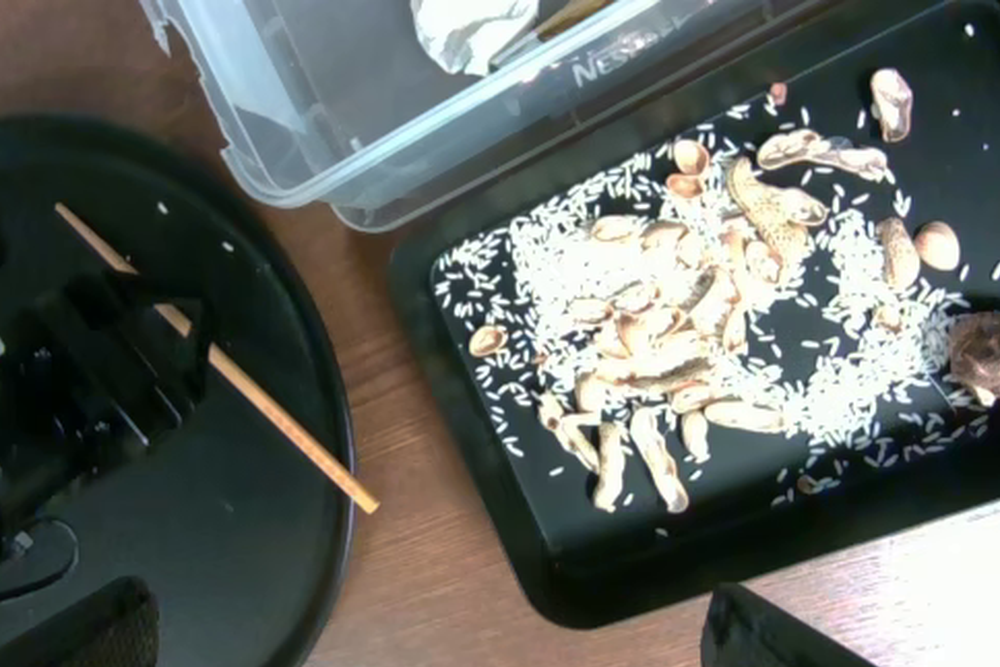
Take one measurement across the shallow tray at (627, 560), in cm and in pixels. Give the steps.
Actual span ~ 20.0 cm
Opposite edges: (670, 94), (870, 538)
Span in the image = sqrt((870 - 670)**2 + (538 - 94)**2) = 487 px
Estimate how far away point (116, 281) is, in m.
0.254
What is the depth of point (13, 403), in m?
0.227
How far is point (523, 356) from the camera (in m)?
0.313
